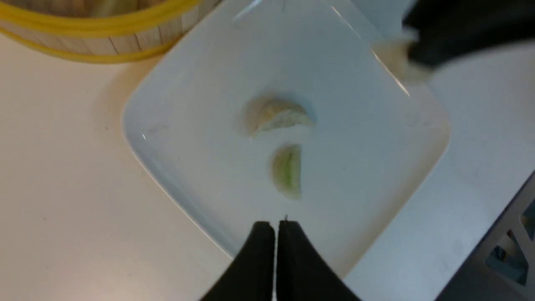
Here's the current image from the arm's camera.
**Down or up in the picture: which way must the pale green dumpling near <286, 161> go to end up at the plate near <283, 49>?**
up

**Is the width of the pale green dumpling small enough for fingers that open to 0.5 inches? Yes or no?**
no

